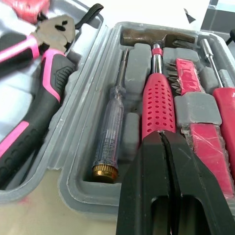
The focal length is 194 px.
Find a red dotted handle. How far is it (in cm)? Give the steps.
Position in the image: (157, 104)
Edge pixels: (143, 106), (174, 106)
Apparent size = 174 - 143 = 31 px
Actual size ≈ 2.0 cm
Distance = focal length * actual size / apparent size = 194 * 2.0 / 31 = 12.5 cm
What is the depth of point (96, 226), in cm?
7.7
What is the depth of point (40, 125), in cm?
10.0
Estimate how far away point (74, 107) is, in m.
0.106
